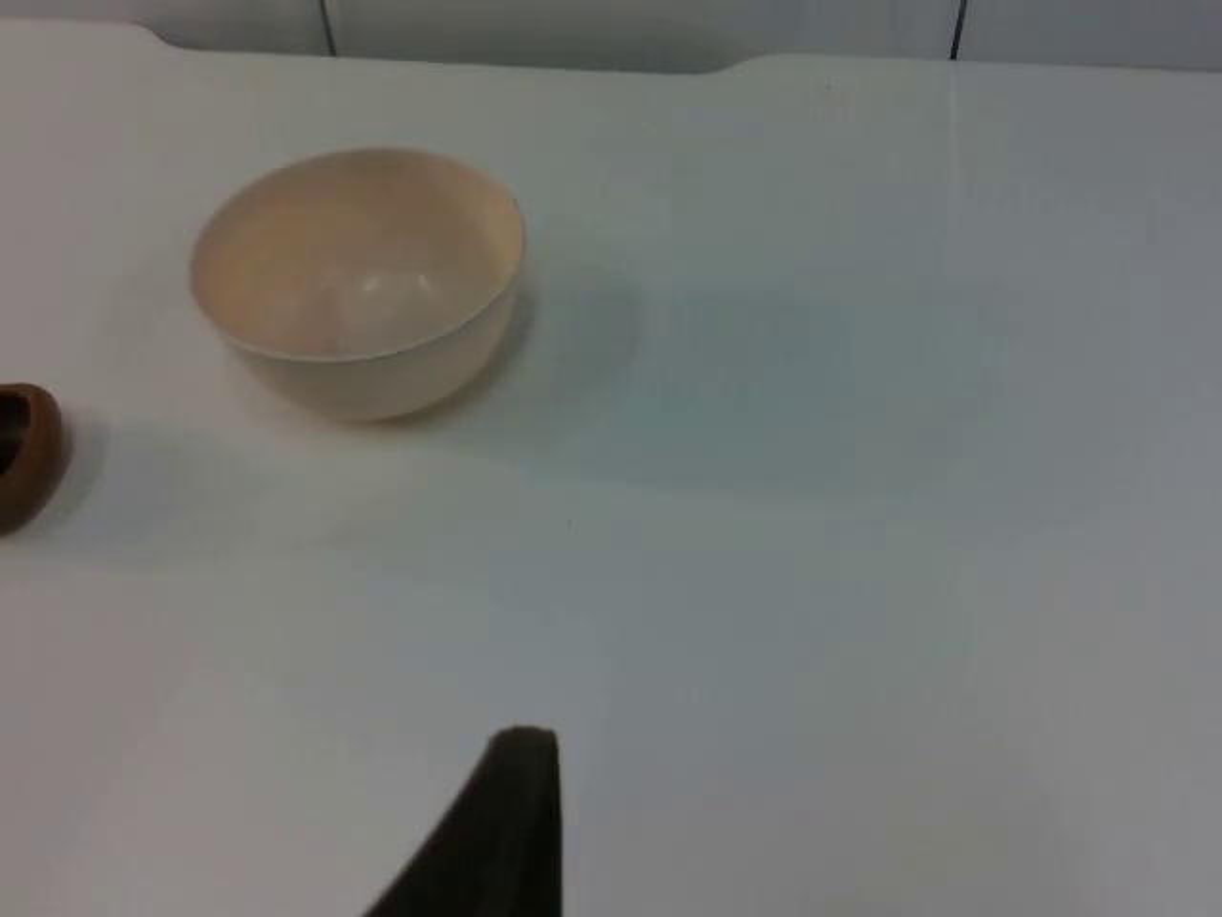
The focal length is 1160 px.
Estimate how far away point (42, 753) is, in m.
0.436
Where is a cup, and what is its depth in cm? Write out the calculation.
Pixel: (29, 453)
Endpoints: (35, 386), (35, 514)
Span in the image = 514 - 386 = 128 px
Actual span ~ 5.8 cm
Depth = focal length * actual span / span in the image = 1160 * 5.8 / 128 = 52.6 cm
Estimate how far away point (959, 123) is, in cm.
67.4
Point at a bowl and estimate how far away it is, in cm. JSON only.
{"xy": [359, 281], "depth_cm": 58.5}
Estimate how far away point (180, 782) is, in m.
0.426
